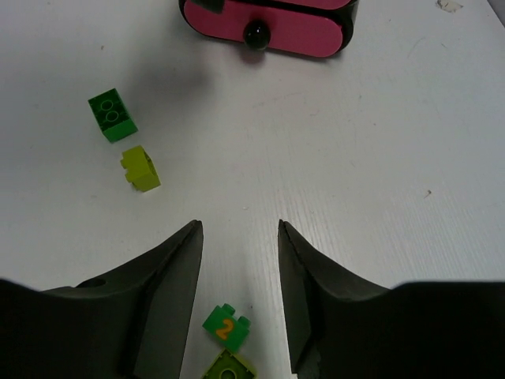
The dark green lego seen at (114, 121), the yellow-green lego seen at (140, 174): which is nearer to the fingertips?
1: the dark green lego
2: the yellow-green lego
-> 2: the yellow-green lego
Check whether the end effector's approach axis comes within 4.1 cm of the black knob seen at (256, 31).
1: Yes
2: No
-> 1: Yes
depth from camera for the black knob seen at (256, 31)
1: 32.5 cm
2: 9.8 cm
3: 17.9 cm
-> 1: 32.5 cm
